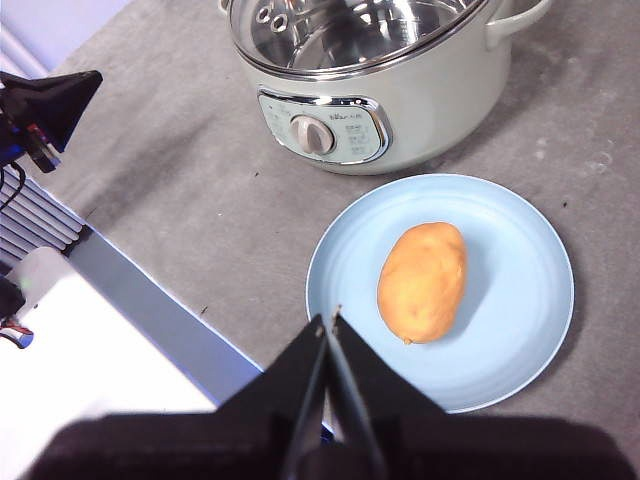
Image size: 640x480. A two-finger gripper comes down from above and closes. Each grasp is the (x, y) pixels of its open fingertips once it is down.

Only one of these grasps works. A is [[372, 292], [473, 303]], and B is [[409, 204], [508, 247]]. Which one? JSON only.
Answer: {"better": "A", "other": "slips"}

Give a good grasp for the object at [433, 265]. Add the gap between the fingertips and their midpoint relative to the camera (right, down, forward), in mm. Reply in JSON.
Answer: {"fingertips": [[369, 280], [481, 290]], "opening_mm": 84, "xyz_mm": [72, 36, 343]}

